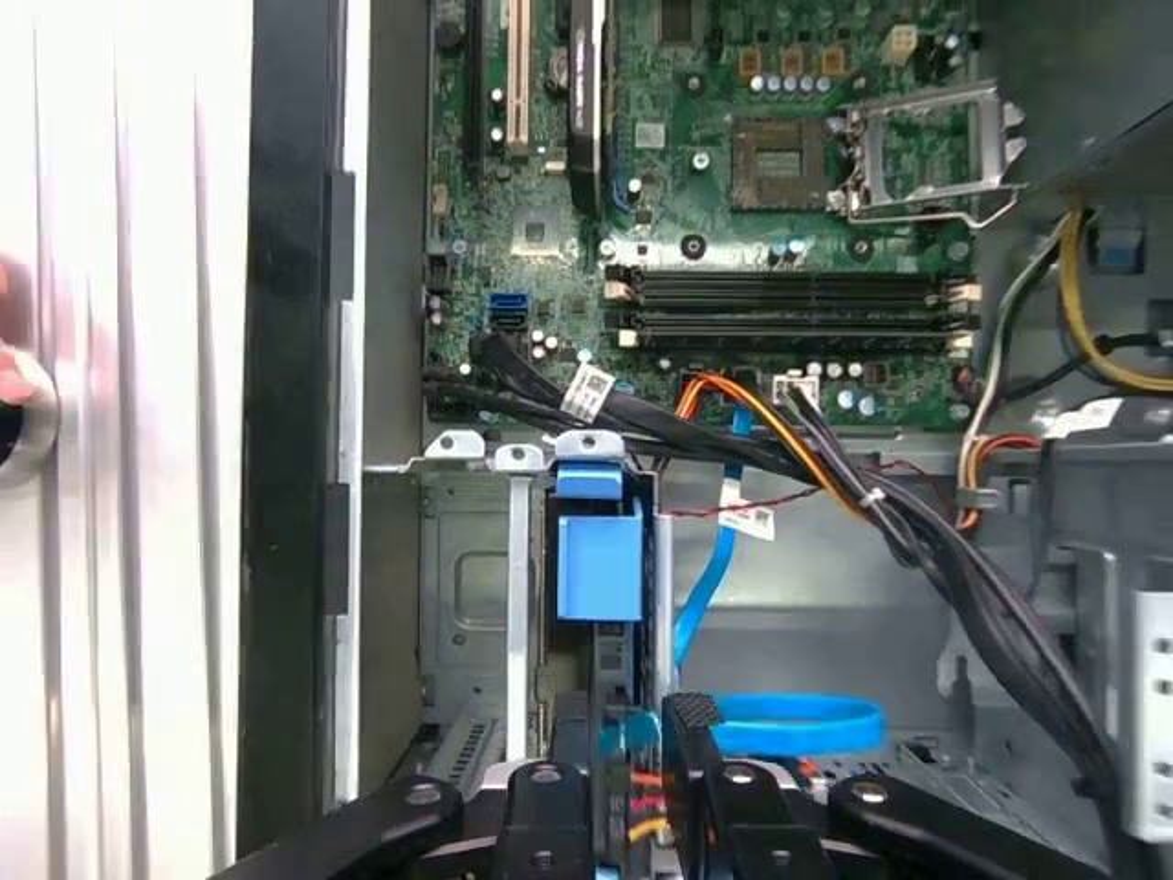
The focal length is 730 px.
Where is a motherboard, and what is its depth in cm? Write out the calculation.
Location: (669, 200)
Edge pixels: (429, 215), (966, 215)
Span in pixels = 966 - 429 = 537 px
Actual span ≈ 23.2 cm
Depth = focal length × actual span / span in pixels = 730 × 23.2 / 537 = 31.5 cm
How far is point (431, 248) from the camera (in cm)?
32.6
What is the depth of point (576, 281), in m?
0.325
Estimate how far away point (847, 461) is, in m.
0.270
